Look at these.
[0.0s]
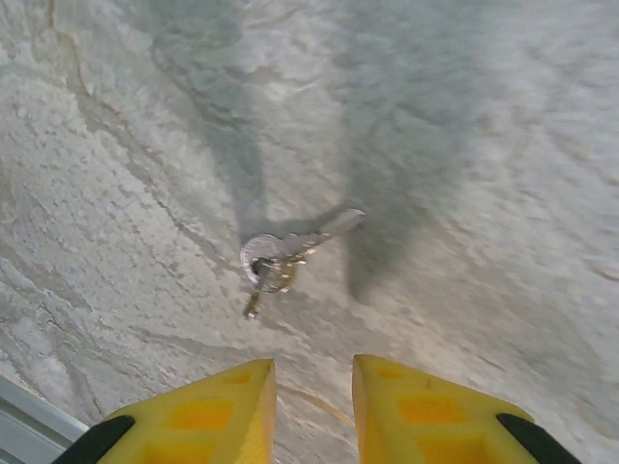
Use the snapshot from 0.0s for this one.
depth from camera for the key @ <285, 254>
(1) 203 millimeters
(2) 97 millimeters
(2)
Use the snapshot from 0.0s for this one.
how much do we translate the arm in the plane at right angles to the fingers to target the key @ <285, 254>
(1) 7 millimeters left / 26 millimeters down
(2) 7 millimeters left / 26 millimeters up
(2)
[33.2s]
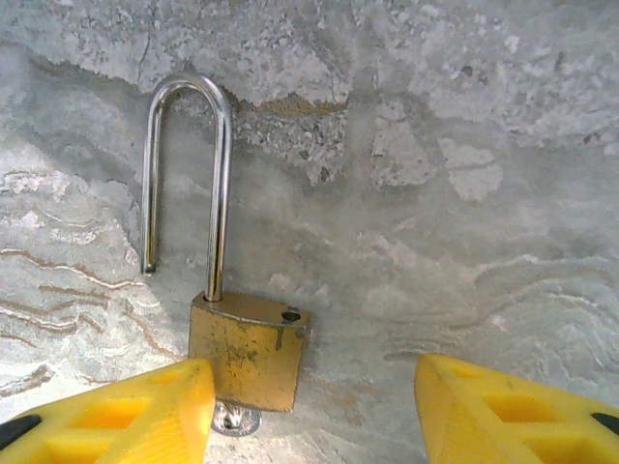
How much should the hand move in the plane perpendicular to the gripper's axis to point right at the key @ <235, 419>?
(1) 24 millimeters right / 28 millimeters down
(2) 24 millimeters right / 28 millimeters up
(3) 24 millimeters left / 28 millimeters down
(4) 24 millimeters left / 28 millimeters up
(3)
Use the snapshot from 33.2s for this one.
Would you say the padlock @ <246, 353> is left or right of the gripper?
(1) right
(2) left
(2)
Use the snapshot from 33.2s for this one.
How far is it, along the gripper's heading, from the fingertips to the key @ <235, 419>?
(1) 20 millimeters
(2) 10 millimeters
(2)
